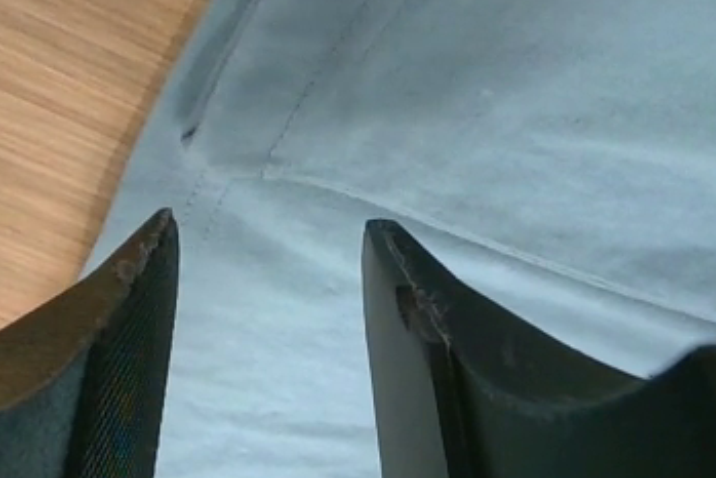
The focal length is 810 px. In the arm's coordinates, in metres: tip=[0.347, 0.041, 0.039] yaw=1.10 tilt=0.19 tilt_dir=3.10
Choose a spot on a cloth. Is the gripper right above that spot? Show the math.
Cloth: pixel (581, 3)
Spot straight below the gripper: (286, 135)
Offset right in the image ~ 0.053 m
Offset up in the image ~ 0.037 m
Image right, in the arm's axes = (cos(yaw), sin(yaw)) = (cos(1.10), sin(1.10)) = (0.454, 0.891)
Image up, in the arm's axes = (-sin(yaw), cos(yaw)) = (-0.891, 0.454)
Move = offset right * image right + offset up * image up = 0.053 * (0.454, 0.891) + 0.037 * (-0.891, 0.454) = (-0.009, 0.064) m
New position = tip + move = (0.347, 0.041) + (-0.009, 0.064) = (0.338, 0.105) m
Distance to move = sqrt((-0.009)**2 + 0.064**2) = 0.065 m
Lined up (within 0.02 m)? 0.065 >= 0.02, so no
